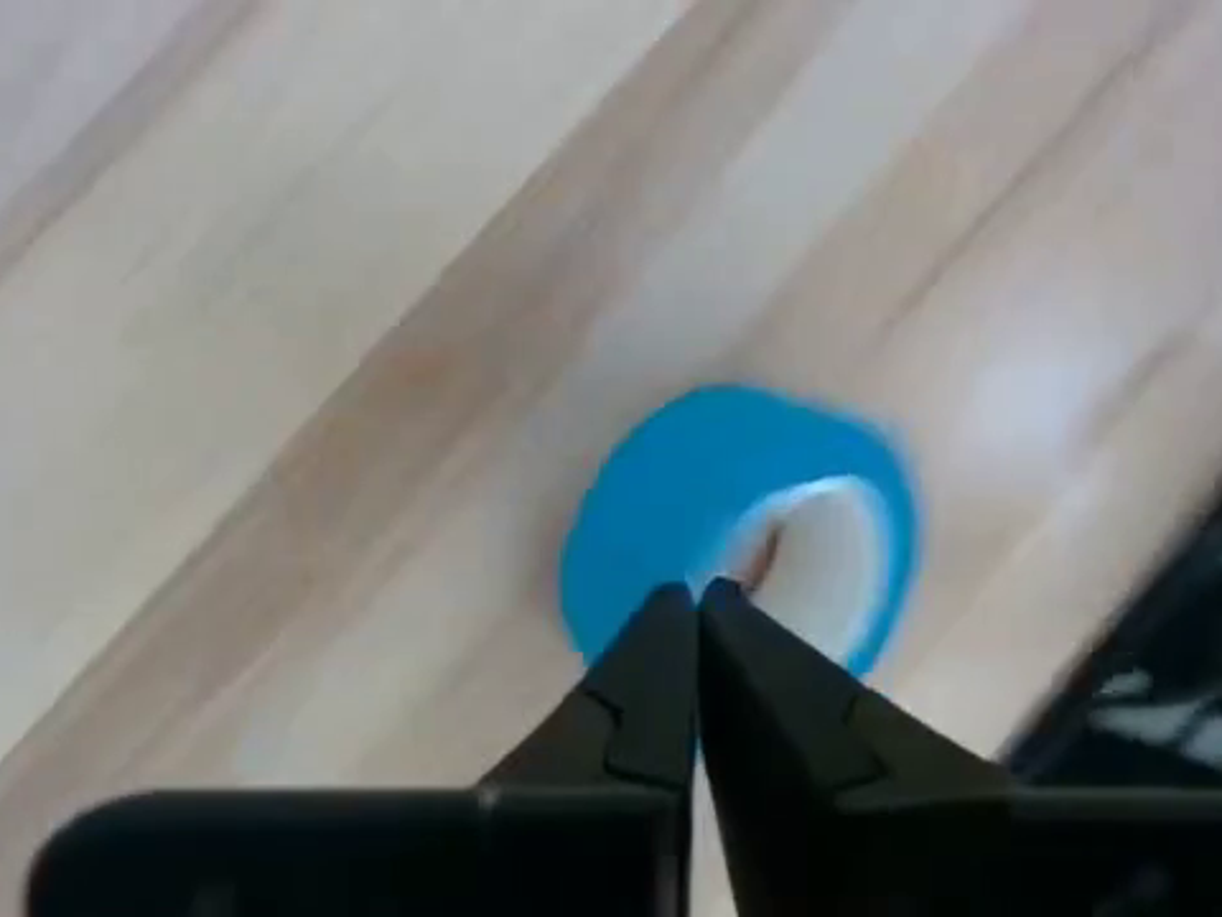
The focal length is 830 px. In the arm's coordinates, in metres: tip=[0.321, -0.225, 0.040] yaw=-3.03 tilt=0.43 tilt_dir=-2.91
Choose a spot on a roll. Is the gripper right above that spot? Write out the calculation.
Roll: pixel (737, 533)
Spot straight below the gripper: (564, 507)
Gap right in the picture ≈ 0.017 m
Gap up in the picture ≈ 0.003 m
Picture right, in the arm's axes = (cos(yaw), sin(yaw)) = (cos(-3.03), sin(-3.03)) = (-0.994, -0.111)
Picture up, in the arm's axes = (-sin(yaw), cos(yaw)) = (0.111, -0.994)
Move = gap right × picture right + gap up × picture up = 0.017 × (-0.994, -0.111) + 0.003 × (0.111, -0.994) = (-0.017, -0.005) m
Target = tip + move = (0.321, -0.225) + (-0.017, -0.005) = (0.304, -0.230) m
Distance to move = √((-0.017)² + (-0.005)²) = 0.018 m
Lined up (within 0.02 m)? 0.018 < 0.02, so yes
